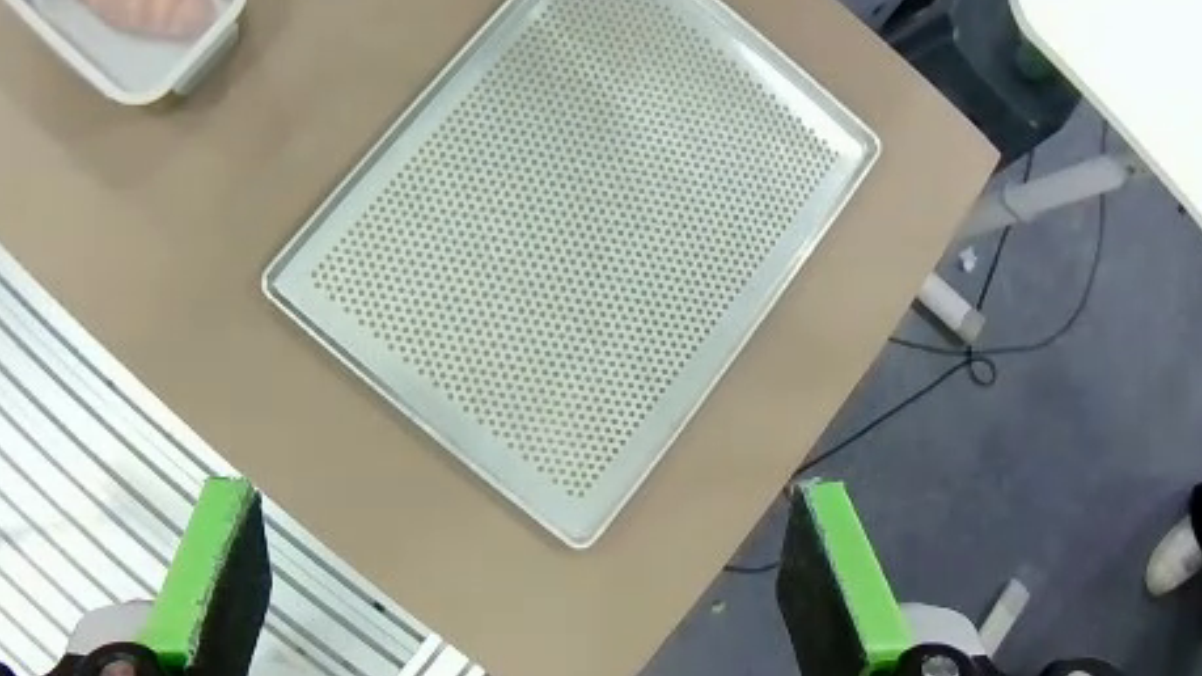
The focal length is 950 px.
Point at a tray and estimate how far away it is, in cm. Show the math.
Pixel: (556, 252)
Edge pixels: (415, 423), (747, 25)
Apparent size = √((747 - 415)² + (423 - 25)²) = 518 px
Real size ≈ 40.7 cm
Distance from the camera = focal length × real size / apparent size = 950 × 40.7 / 518 = 74.6 cm
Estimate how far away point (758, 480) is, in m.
0.69
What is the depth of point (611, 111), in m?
0.73
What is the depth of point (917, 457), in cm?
162.9
